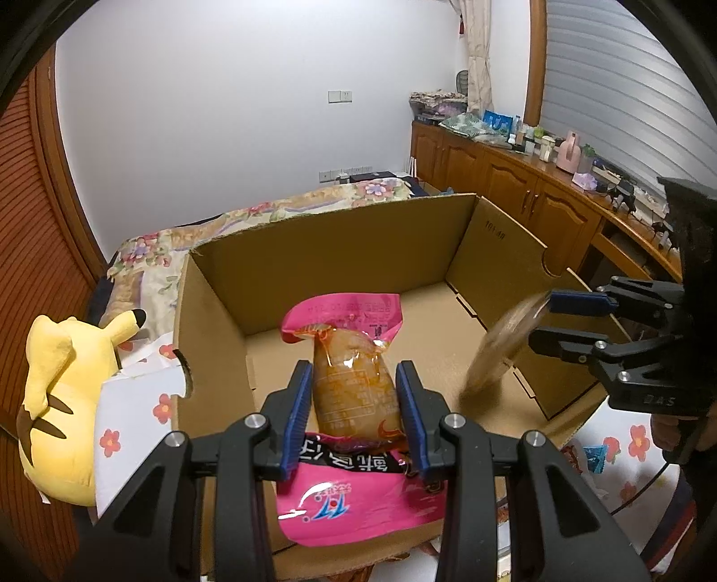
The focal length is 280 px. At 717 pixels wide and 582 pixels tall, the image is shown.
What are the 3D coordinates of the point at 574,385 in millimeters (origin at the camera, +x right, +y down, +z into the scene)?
(204, 83, 188)

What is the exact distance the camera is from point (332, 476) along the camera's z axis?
0.266 feet

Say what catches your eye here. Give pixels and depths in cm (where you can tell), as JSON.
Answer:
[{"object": "open cardboard box", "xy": [323, 250], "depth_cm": 25.7}, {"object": "blurred bag", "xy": [497, 353], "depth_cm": 16.6}, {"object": "pink snack pack", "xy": [354, 384], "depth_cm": 10.2}, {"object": "yellow plush toy", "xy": [67, 403]}]

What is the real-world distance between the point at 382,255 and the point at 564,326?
199 mm

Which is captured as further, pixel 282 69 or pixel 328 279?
pixel 282 69

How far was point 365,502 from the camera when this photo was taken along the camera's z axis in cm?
7.5

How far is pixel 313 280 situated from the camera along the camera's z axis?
27.4 cm

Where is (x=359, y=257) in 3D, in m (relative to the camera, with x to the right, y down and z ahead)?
(0.002, -0.040, 0.278)

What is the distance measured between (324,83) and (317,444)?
6.490 ft

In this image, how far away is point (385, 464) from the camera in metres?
0.090

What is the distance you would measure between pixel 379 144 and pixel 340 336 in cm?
213.5

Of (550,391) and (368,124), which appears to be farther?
(368,124)

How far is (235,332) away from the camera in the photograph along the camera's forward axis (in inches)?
10.20

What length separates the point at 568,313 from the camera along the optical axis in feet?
0.538

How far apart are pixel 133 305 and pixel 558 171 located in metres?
1.948

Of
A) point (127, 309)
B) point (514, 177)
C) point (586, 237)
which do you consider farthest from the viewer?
point (514, 177)

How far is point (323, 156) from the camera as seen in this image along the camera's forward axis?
5.874 ft

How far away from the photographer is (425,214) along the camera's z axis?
273 mm
